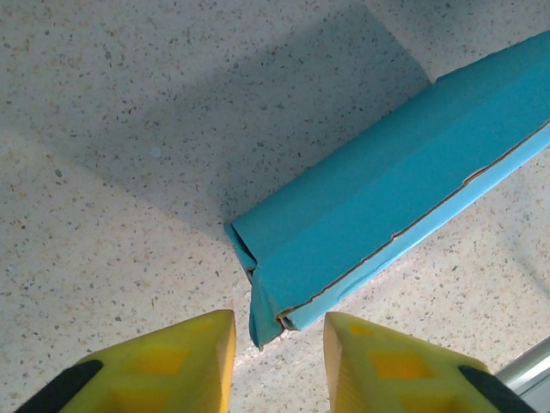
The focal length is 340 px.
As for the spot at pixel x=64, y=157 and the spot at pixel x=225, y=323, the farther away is the spot at pixel x=64, y=157.
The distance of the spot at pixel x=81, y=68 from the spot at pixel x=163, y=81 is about 2.1 in.
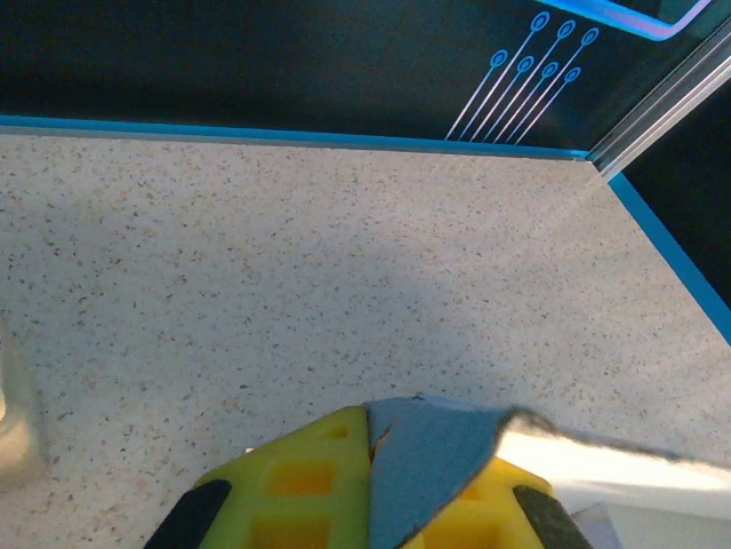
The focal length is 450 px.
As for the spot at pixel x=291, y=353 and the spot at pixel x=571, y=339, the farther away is the spot at pixel x=571, y=339.
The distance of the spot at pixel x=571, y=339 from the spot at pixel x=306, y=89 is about 11.6 in.
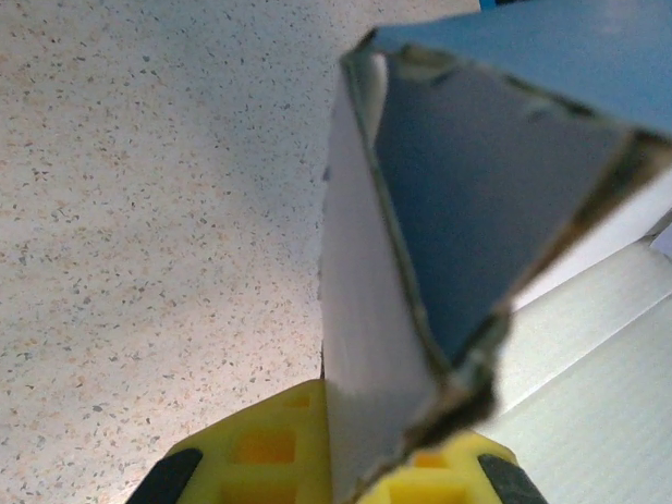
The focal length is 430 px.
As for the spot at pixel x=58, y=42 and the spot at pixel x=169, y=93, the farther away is the spot at pixel x=169, y=93.
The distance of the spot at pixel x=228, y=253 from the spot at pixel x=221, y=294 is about 1.1 in.
